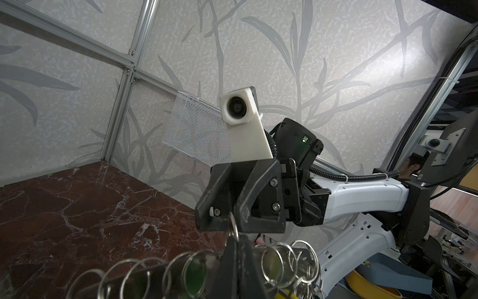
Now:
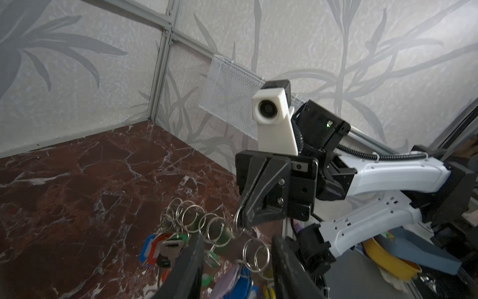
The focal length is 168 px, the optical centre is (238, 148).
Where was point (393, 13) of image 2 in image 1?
[331, 61]
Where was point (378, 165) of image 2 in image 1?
[348, 185]
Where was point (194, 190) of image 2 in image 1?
[154, 241]
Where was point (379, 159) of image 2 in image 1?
[348, 180]
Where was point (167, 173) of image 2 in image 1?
[120, 222]
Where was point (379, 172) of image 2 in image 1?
[350, 192]
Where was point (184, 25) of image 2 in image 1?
[148, 64]
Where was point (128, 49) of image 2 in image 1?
[80, 85]
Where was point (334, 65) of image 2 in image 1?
[292, 101]
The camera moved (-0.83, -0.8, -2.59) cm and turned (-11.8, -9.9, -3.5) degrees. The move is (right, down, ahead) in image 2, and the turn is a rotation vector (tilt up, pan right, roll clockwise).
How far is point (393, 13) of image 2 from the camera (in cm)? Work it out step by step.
In image 1: (331, 61)
Lens distortion: small, but non-square pixels can throw off triangulation
Depth ≈ 48.5 cm
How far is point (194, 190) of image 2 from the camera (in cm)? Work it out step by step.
In image 1: (154, 241)
Lens distortion: small, but non-square pixels can throw off triangulation
Depth ≈ 55.9 cm
